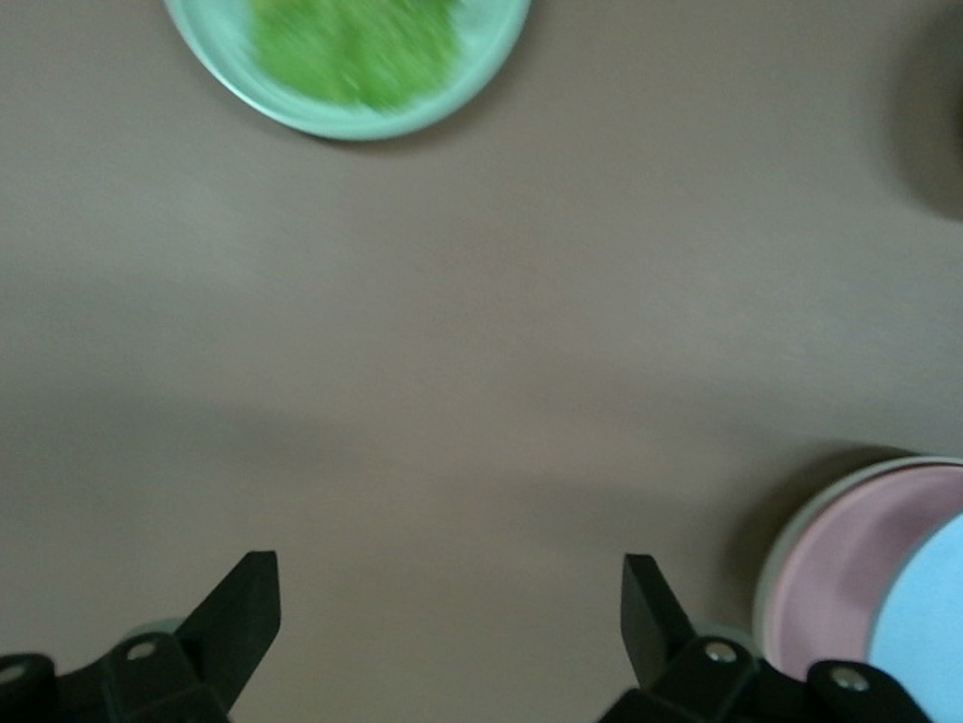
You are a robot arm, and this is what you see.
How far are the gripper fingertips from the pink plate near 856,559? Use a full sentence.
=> Distance from the claw tips to the pink plate near 856,559 is estimated at 29.1 cm.
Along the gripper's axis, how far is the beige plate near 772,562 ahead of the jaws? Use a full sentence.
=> Moving straight along its axis, the tool tip reaches the level of the beige plate near 772,562 after 19.4 cm.
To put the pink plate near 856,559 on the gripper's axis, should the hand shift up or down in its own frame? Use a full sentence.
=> To aim directly at the pink plate near 856,559, the end effector must shift, in its own frame, down.
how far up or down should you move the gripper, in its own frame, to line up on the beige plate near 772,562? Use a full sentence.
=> The gripper's vertical error to the beige plate near 772,562, expressed in its own frame, is 7.7 cm down.
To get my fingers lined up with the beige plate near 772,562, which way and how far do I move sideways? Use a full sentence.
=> Laterally, the beige plate near 772,562 lies away from the gripper tips by 19.0 cm right.
